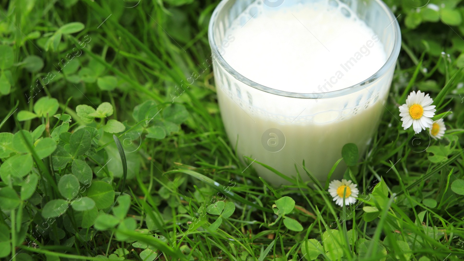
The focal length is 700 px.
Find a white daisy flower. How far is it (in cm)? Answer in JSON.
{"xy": [417, 111], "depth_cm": 31.4}
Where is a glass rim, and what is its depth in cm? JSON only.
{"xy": [305, 95], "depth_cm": 30.1}
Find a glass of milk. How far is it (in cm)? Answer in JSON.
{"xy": [302, 71], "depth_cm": 32.3}
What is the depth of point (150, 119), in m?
0.346
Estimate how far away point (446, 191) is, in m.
0.321
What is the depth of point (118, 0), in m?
0.426
